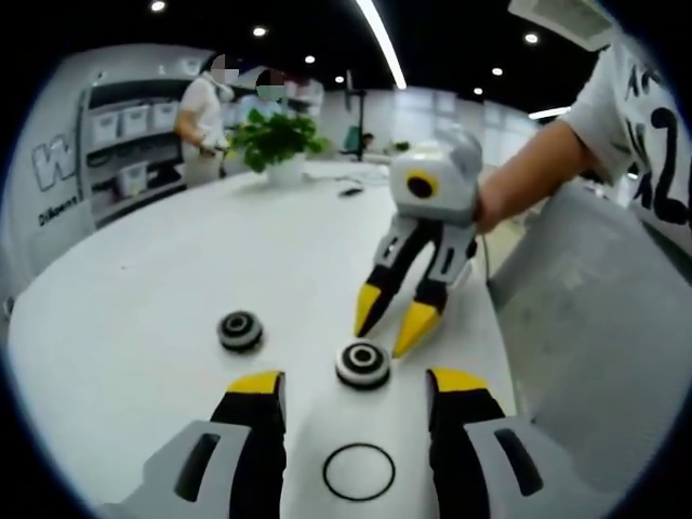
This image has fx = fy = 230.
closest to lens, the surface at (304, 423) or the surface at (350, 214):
The surface at (304, 423).
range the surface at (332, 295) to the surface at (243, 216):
36.2 cm.
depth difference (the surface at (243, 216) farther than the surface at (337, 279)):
20.5 cm.
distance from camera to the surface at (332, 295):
25.5 cm.
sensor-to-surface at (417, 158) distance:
16.0 cm.
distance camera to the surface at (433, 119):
414.5 cm.
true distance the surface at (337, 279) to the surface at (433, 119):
538.3 cm.
